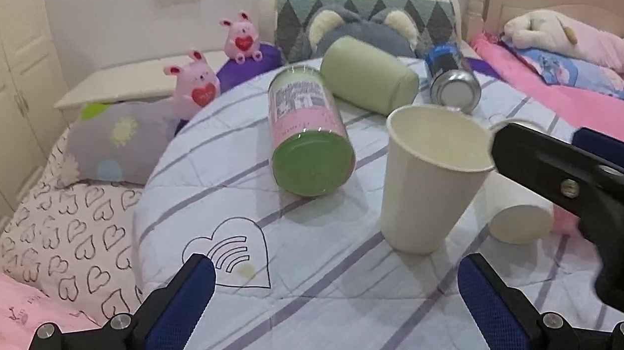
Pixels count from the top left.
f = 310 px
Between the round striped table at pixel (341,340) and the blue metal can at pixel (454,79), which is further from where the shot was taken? the blue metal can
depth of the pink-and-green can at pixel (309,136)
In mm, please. 216 millimeters
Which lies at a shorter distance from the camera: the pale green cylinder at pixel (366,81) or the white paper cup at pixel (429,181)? the white paper cup
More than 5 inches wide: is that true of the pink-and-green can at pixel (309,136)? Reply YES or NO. NO
